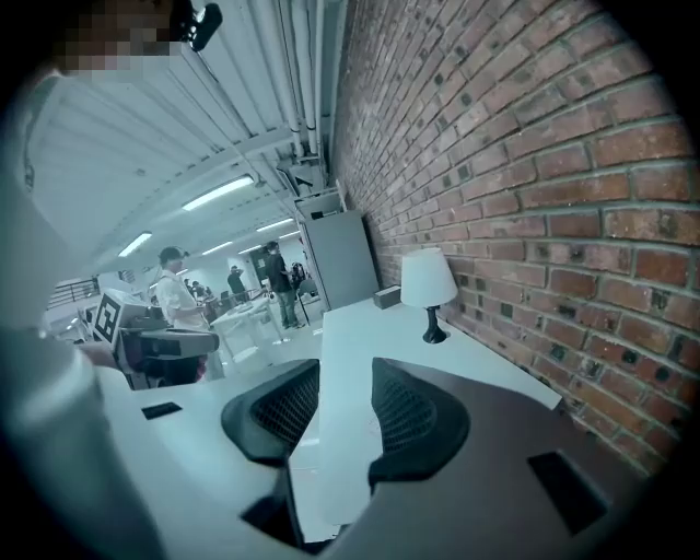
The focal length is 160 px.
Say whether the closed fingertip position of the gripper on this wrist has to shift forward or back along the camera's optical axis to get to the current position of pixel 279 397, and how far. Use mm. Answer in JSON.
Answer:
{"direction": "back", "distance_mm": 44}

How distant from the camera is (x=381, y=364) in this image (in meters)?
0.10

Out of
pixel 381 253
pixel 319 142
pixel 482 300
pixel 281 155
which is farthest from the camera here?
pixel 281 155

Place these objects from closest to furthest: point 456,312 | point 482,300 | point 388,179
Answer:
point 482,300
point 456,312
point 388,179

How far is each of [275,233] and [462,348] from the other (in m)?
3.83

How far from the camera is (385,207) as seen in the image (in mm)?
1013

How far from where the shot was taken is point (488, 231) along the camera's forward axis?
1.216 ft

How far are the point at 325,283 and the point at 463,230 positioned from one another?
115.3 centimetres

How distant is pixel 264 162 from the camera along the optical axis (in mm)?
2172

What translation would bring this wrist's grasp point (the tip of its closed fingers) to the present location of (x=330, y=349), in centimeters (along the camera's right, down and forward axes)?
(-7.7, 30.5, 66.1)

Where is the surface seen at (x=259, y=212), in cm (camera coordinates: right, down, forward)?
(-202.0, -146.6, 338.7)

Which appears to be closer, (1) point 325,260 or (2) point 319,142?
(1) point 325,260

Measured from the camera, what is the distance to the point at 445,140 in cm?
37.9

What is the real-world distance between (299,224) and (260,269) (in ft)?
8.59

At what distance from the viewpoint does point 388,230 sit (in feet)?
3.54

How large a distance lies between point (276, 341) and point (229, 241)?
103.14 inches

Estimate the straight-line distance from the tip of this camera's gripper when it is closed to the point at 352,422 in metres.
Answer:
0.44

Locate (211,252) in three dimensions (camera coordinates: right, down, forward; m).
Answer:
(-3.298, -0.594, 3.311)

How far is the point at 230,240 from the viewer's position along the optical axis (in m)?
3.38

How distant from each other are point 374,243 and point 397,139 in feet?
3.10

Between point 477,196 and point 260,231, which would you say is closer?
point 477,196

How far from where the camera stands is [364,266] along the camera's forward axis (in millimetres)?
1475

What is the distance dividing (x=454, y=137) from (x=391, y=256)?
0.89 metres

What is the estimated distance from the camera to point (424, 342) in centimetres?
61.5

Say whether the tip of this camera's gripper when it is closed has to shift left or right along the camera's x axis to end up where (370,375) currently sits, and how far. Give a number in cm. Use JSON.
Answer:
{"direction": "right", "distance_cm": 8.7}

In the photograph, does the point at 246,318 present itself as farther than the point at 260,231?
No

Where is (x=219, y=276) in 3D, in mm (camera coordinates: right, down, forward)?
(-3093, -10, 3386)
